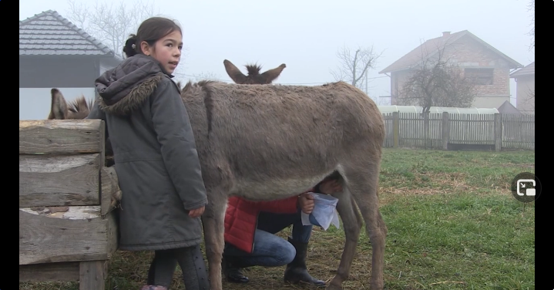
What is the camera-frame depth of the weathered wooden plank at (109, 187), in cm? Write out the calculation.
Edge pixels: (105, 166), (104, 215)
True size parallel to the image plane ≈ 26.8 cm
Apparent size = √((105 - 104)² + (215 - 166)²) = 49 px
Focal length ≈ 480 px
Depth = focal length · true size / apparent size = 480 · 26.8 / 49 = 262.5 cm
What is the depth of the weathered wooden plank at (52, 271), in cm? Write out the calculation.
Edge pixels: (19, 273), (79, 271)
True size parallel to the image plane ≈ 33.4 cm
Apparent size = √((79 - 19)² + (273 - 271)²) = 60 px
Depth = focal length · true size / apparent size = 480 · 33.4 / 60 = 267.2 cm
